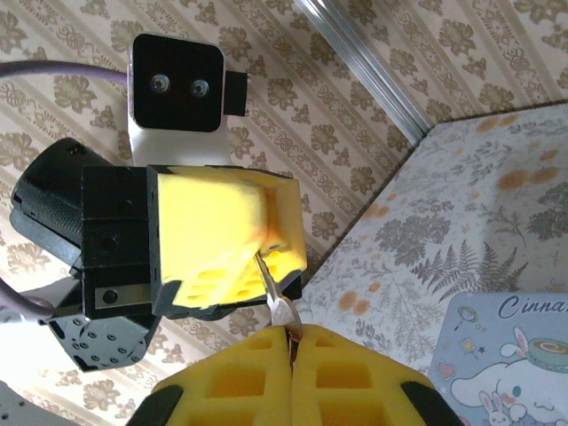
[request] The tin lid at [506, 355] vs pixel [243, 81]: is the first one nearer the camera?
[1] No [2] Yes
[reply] [1]
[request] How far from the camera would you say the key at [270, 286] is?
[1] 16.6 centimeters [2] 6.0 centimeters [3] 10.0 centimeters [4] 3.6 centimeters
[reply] [3]
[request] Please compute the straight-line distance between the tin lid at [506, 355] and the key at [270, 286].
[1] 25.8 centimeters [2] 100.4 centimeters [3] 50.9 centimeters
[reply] [1]
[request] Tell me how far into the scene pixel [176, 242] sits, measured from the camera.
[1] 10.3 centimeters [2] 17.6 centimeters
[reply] [1]
